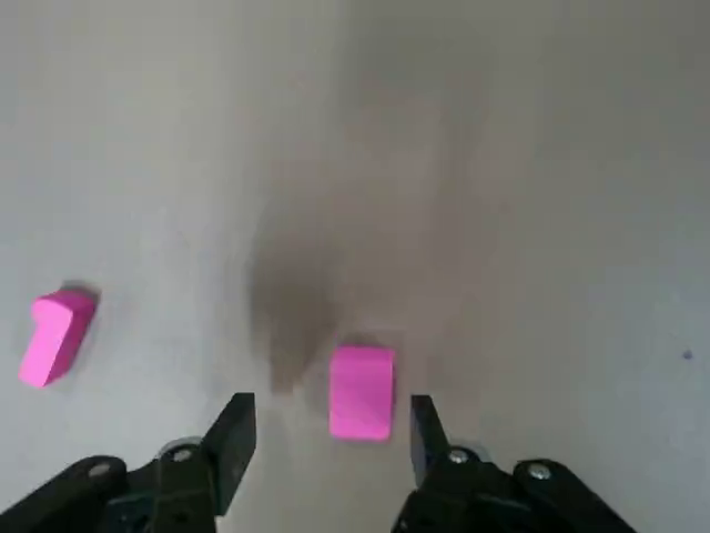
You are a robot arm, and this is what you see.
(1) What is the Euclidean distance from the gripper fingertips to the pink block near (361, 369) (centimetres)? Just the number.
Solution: 2.0
